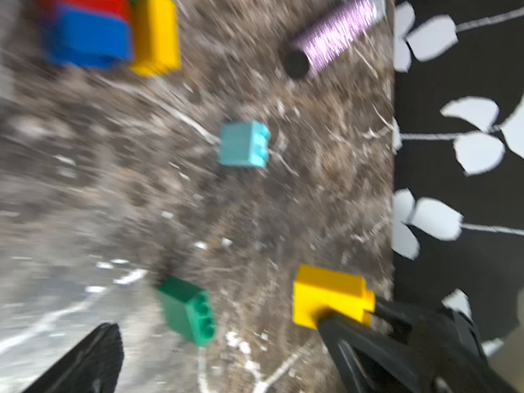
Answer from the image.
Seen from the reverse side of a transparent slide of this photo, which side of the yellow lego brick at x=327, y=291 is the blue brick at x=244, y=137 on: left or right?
Right.
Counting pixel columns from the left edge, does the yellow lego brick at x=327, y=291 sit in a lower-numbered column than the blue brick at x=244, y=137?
No.
